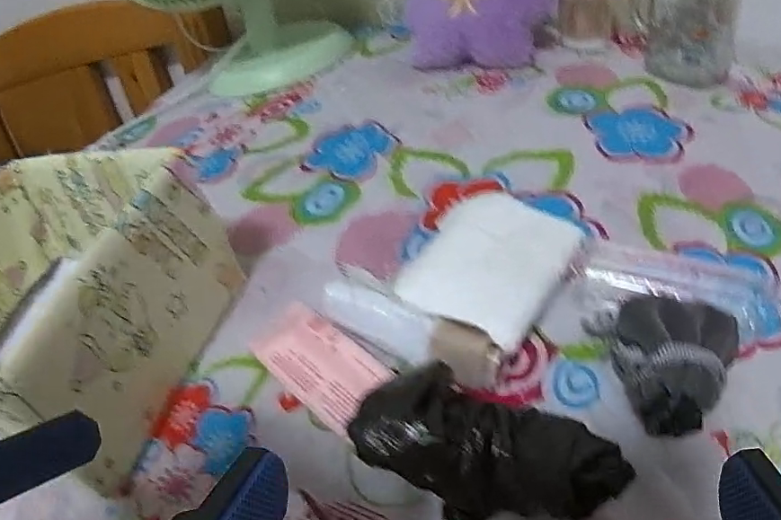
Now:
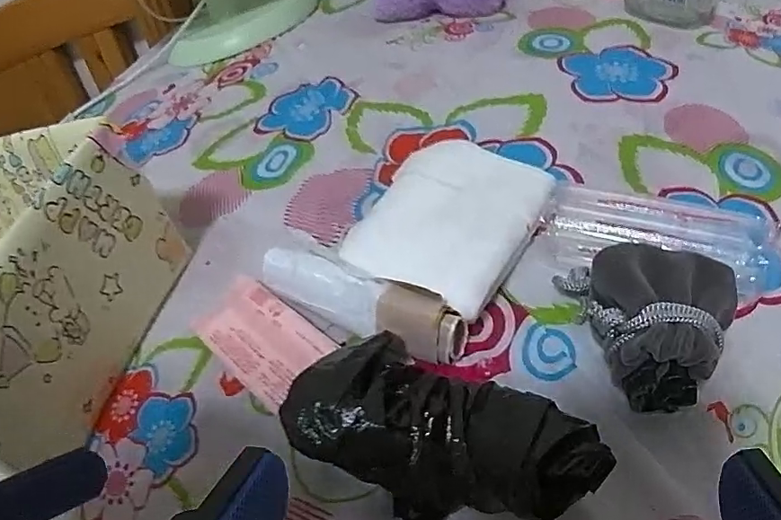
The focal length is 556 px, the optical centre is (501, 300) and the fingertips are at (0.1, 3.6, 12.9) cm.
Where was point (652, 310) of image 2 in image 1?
[668, 350]
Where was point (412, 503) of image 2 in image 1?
[458, 508]
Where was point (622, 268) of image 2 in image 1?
[643, 314]
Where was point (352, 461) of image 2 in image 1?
[412, 470]
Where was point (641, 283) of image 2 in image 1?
[658, 327]
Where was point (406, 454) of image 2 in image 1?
[457, 466]
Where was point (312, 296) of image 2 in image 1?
[369, 327]
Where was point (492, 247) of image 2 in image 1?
[530, 291]
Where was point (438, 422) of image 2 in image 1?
[486, 439]
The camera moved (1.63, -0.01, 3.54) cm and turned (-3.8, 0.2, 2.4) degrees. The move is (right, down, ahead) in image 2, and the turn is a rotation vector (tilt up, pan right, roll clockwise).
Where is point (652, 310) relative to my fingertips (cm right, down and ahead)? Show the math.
Match in image 1: (668, 350)
Lens distortion: too large to triangulate
Depth by eye ~ 18.4 cm
Right of the camera = (x - centre x) * depth / focal length = (652 - 501) * 18.4 / 556 = 5.0 cm
Down from the camera = (y - centre y) * depth / focal length = (310 - 300) * 18.4 / 556 = 0.3 cm
From the fingertips = (right, down, depth) - fingertips = (5.0, 0.3, 18.4) - (0.1, 3.6, 12.9) = (4.9, -3.3, 5.5) cm
Between the fingers? no
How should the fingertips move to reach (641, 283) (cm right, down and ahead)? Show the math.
Match in image 1: (658, 327)
Lens distortion: too large to triangulate
Depth by eye ~ 19.4 cm
Right of the camera = (x - centre x) * depth / focal length = (641 - 501) * 19.4 / 556 = 4.9 cm
Down from the camera = (y - centre y) * depth / focal length = (283 - 300) * 19.4 / 556 = -0.6 cm
From the fingertips = (right, down, depth) - fingertips = (4.9, -0.6, 19.4) - (0.1, 3.6, 12.9) = (4.8, -4.2, 6.5) cm
Between the fingers? no
